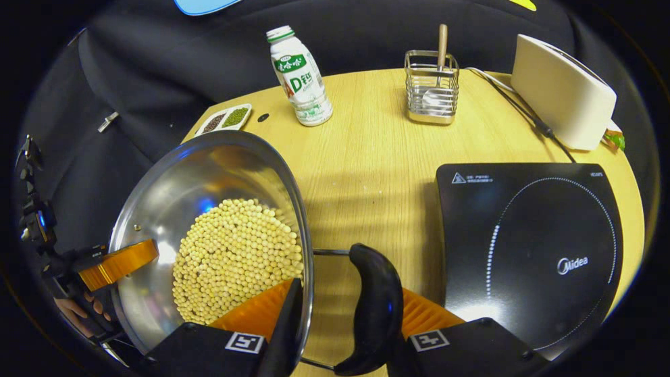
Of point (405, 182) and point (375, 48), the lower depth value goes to point (405, 182).
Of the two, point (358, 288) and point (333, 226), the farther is point (333, 226).
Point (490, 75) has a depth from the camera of 34.6 cm.
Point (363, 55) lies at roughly 49.7 cm from the camera.
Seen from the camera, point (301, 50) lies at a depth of 24.6 cm.
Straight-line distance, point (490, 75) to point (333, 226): 52.5 cm.
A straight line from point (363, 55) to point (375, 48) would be 4.1 cm long.
